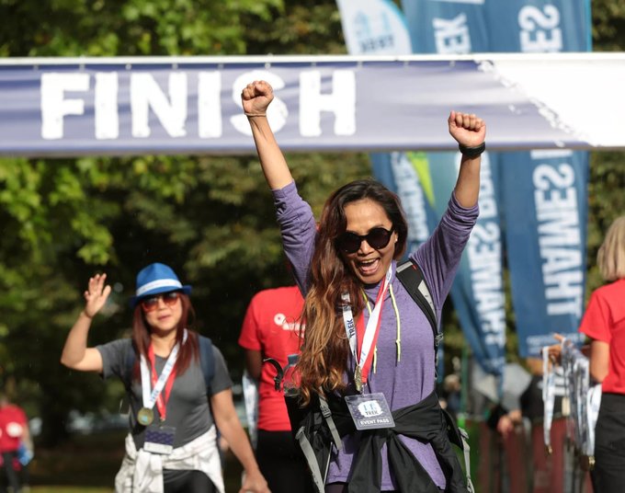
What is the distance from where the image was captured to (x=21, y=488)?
34.9m

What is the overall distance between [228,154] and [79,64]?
109 centimetres

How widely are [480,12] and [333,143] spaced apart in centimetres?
857

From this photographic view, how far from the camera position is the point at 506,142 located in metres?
15.0

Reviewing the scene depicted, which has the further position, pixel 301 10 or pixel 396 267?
pixel 301 10

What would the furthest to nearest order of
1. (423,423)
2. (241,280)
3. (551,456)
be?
(241,280) → (551,456) → (423,423)

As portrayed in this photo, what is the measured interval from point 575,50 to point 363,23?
11.1 feet

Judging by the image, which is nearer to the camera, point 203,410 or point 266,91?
point 266,91

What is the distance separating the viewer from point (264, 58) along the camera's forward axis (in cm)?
1536

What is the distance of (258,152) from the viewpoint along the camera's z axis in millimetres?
8088

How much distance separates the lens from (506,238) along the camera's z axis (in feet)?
87.6

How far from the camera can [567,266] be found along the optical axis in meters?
25.2

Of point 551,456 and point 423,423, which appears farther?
point 551,456

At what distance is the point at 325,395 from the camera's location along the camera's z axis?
7.86 metres

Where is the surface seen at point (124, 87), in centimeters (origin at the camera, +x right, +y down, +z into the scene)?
(-117, -99, 1519)

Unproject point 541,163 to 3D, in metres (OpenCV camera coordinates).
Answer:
(2.40, -0.87, 25.49)

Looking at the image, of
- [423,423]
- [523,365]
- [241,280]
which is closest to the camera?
[423,423]

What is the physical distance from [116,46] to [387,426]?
19.0 meters

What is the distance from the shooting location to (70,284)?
167 feet

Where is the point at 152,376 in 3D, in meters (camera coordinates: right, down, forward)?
(-0.84, 0.68, 12.70)

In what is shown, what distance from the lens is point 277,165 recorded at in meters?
8.01

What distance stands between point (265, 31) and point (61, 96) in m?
26.6

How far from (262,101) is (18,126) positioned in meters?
7.13
